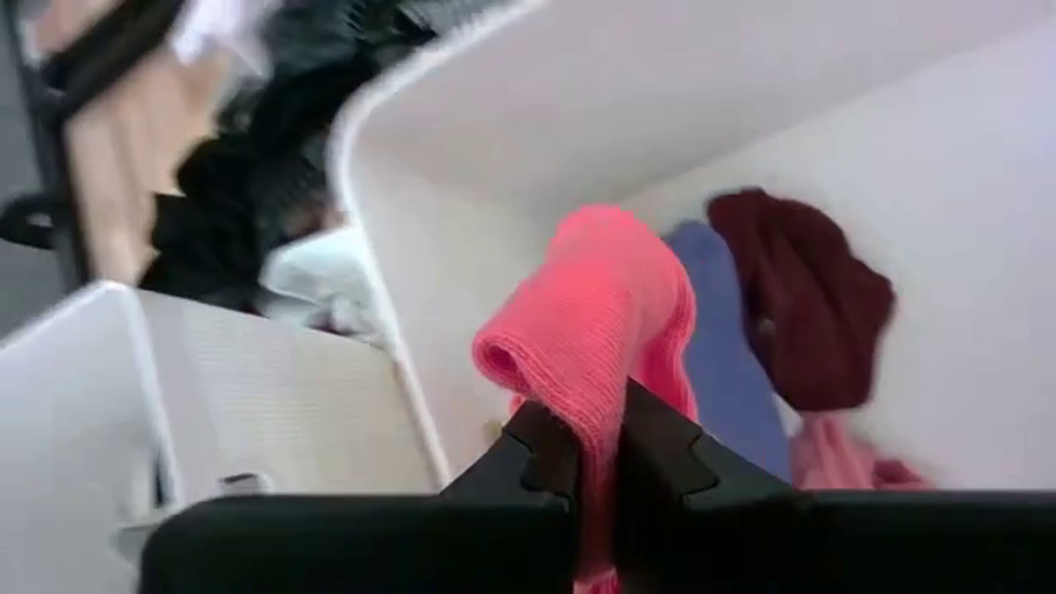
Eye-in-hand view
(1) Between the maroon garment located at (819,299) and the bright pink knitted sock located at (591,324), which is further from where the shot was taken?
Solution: the maroon garment
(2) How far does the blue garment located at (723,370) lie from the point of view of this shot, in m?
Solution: about 0.265 m
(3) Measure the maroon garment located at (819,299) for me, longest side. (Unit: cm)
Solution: about 11.7 cm
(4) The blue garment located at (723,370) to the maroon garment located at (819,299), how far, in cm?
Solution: about 7.3 cm
